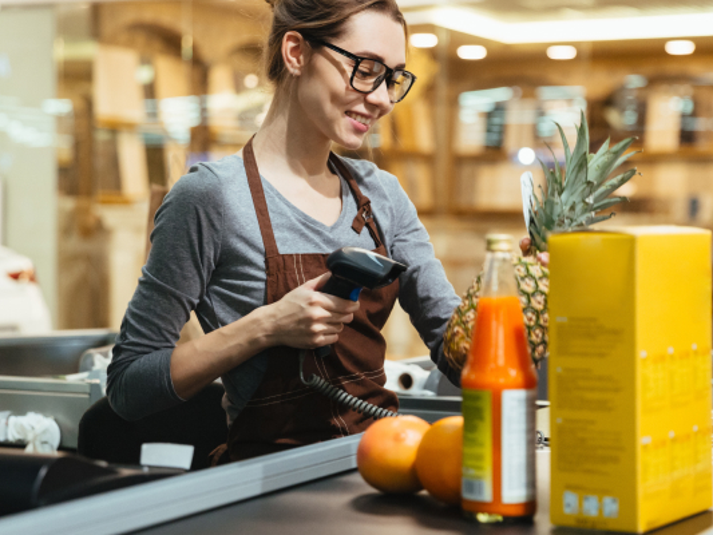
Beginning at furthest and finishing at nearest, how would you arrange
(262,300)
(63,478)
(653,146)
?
(653,146)
(262,300)
(63,478)

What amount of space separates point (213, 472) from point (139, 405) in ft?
1.83

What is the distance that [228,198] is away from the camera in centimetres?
152

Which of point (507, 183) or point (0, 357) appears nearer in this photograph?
point (0, 357)

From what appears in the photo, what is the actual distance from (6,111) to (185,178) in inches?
305

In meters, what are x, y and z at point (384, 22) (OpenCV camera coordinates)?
(0.05, -0.41, 1.62)

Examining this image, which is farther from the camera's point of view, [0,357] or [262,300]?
[0,357]

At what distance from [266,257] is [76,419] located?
1.12 meters

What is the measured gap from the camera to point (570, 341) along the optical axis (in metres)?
0.90

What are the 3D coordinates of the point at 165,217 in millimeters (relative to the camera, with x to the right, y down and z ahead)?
(-299, -79, 1511)

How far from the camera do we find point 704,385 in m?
0.99

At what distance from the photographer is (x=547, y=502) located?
1.01 metres

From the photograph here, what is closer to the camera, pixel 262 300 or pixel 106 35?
pixel 262 300

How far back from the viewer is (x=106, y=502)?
88 centimetres

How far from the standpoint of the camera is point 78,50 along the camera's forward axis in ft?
27.7

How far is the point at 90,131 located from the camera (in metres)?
8.38

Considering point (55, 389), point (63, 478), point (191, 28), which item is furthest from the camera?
point (191, 28)

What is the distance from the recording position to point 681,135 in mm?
6770

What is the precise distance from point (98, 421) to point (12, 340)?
1.58 m

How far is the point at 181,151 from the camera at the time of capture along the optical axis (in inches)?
320

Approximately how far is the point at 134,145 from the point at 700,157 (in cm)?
460

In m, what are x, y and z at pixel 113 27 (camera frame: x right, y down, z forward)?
(-2.10, -2.07, 8.32)

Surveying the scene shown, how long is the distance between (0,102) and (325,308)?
26.6ft
